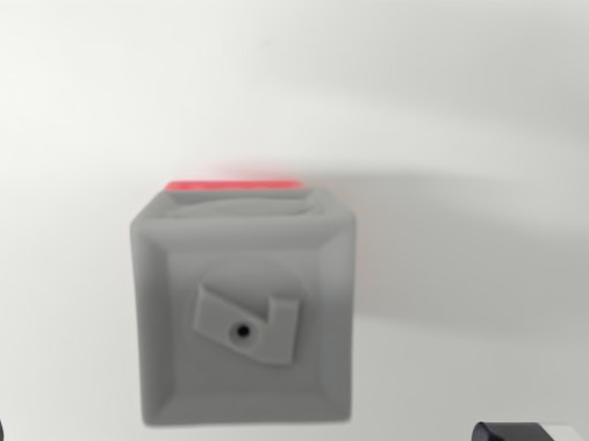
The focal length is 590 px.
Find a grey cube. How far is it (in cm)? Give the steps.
Position in the image: (243, 272)
Opposite edges: (137, 308), (352, 304)
Span in pixels = √((352 - 137)² + (308 - 304)²) = 215 px
Real span ≈ 5.4 cm
Depth = focal length × real span / span in pixels = 590 × 5.4 / 215 = 14.8 cm
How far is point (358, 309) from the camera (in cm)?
25.7
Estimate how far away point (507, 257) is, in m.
0.251
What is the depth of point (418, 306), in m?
0.257
